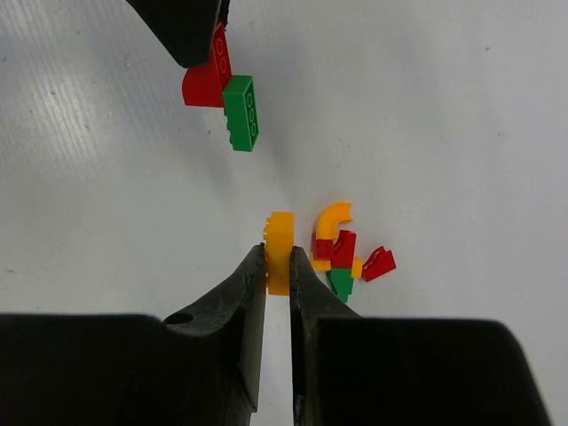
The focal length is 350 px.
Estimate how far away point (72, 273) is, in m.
0.264
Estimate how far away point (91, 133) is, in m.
0.253
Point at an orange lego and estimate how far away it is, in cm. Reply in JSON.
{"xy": [279, 231], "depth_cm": 13.4}
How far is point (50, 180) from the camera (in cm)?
25.1
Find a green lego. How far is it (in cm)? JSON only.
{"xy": [240, 101], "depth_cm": 15.3}
